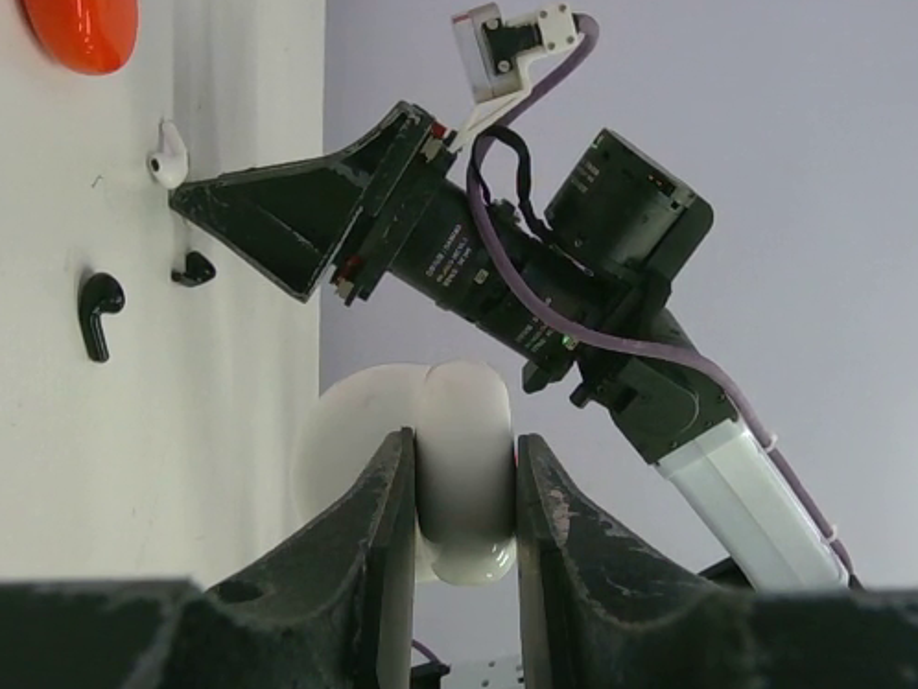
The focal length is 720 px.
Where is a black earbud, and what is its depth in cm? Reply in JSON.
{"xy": [100, 297], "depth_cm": 25.5}
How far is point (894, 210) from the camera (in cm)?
83.6
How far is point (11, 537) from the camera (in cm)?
21.4
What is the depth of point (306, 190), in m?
0.323
